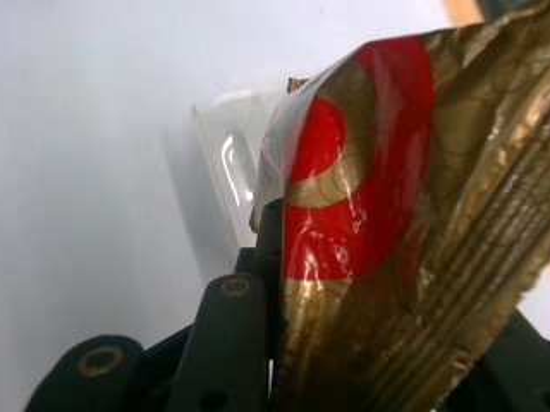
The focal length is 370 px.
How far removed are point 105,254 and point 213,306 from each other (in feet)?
0.732

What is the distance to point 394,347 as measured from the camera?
0.198 feet

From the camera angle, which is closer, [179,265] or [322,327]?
[322,327]

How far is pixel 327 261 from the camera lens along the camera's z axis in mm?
73

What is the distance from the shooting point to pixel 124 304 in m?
0.265

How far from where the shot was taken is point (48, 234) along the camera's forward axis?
0.870ft

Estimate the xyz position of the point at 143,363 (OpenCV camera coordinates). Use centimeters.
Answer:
(-2.3, 2.7, 6.6)

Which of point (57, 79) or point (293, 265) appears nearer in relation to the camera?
point (293, 265)

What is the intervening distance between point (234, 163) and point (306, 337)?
0.232m

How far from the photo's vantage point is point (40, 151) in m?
0.274

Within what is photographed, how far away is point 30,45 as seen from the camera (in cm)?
28.6

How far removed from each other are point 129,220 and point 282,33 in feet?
0.658

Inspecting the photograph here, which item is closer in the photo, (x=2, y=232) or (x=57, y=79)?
(x=2, y=232)

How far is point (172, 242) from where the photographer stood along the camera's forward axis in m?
0.277

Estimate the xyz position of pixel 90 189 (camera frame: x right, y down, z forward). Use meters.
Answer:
(-0.131, -0.012, 0.275)

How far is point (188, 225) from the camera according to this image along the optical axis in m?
0.281

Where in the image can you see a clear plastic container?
[227,155]

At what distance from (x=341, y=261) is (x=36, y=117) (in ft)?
0.933
